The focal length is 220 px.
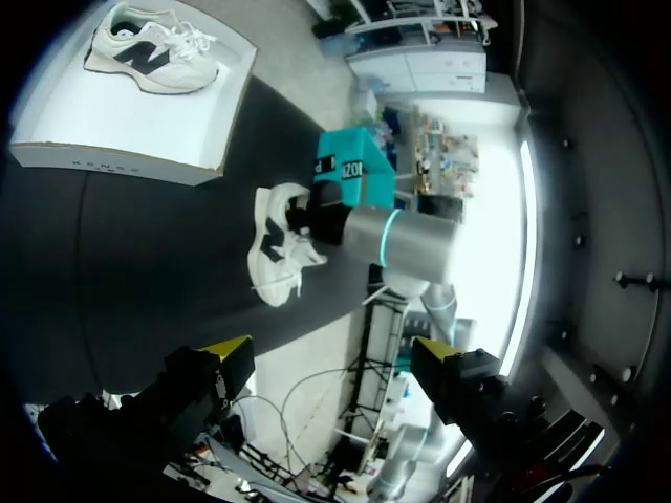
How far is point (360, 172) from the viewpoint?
0.585m

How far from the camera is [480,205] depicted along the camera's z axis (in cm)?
272.8

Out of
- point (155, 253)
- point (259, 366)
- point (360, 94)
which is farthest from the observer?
point (360, 94)

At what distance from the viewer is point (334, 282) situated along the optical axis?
2.841ft

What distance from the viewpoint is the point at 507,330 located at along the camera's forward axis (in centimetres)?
244.7

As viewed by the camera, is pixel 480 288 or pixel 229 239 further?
pixel 480 288

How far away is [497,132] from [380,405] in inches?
206.57

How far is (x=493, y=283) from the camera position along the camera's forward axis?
261.8 cm

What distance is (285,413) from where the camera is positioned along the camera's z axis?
6.063 feet

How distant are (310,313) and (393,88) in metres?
3.423

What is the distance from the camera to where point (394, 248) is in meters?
0.309

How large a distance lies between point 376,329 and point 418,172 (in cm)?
251.8

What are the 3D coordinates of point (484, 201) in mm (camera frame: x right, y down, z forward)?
(2239, -822, 2696)

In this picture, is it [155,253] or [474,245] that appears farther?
[474,245]

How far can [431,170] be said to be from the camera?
9.919 ft

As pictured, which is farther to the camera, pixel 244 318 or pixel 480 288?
pixel 480 288

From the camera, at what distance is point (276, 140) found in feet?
1.624

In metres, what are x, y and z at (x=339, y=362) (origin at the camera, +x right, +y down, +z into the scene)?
(0.055, 1.482, 2.867)

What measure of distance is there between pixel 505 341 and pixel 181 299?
3764 millimetres

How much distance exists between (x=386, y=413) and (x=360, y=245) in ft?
12.426

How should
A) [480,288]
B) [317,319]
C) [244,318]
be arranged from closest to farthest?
[244,318]
[317,319]
[480,288]

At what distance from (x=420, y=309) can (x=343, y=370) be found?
4.883ft

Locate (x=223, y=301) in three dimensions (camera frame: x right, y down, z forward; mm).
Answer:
(-237, 95, 423)
